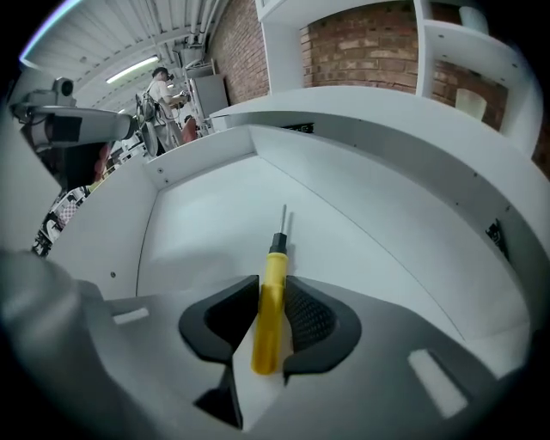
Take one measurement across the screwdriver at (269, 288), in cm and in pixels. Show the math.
Actual size ≈ 1.8 cm
Edge pixels: (261, 288), (283, 290)
Size in pixels = sqrt((283 - 261)^2 + (290 - 288)^2) = 22 px
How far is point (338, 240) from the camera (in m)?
0.14
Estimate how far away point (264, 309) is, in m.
0.09
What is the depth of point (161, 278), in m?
0.12
